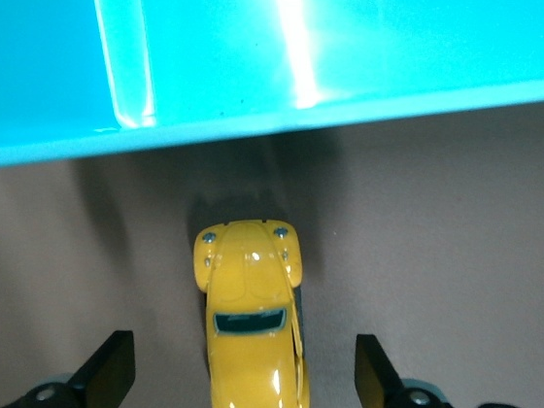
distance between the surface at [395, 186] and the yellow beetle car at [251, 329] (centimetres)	9.3
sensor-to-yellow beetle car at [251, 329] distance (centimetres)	15.3
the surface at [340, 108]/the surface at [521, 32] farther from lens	surface at [521, 32]
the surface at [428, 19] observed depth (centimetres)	16.7
